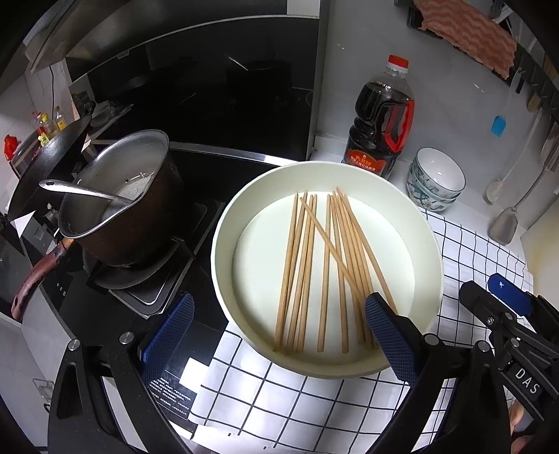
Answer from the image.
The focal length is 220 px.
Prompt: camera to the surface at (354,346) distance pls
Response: Roughly 8.6 inches from the viewpoint.

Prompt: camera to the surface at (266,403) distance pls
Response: Roughly 7.7 inches from the viewpoint.

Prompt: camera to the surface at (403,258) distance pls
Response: Roughly 11.2 inches from the viewpoint.

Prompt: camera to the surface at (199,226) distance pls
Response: Roughly 13.2 inches from the viewpoint.

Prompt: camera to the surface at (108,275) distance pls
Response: Roughly 9.4 inches from the viewpoint.

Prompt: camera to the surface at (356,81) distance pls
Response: Roughly 12.2 inches from the viewpoint.

